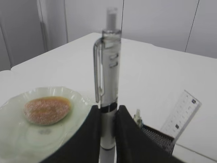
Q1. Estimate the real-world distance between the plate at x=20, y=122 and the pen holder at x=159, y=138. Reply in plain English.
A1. The actual distance between the plate at x=20, y=122 and the pen holder at x=159, y=138 is close to 33.9 cm.

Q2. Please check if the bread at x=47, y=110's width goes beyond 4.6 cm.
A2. Yes.

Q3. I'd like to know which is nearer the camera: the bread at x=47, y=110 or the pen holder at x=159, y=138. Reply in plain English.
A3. Of the two, the bread at x=47, y=110 and the pen holder at x=159, y=138, the one nearest the camera is the pen holder.

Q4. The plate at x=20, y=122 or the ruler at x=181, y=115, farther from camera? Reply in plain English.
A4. Between the plate at x=20, y=122 and the ruler at x=181, y=115, the object deeper in the scene is the plate.

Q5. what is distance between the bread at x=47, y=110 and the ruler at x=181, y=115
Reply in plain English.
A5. distance from the bread at x=47, y=110 to the ruler at x=181, y=115 is roughly 31.4 cm

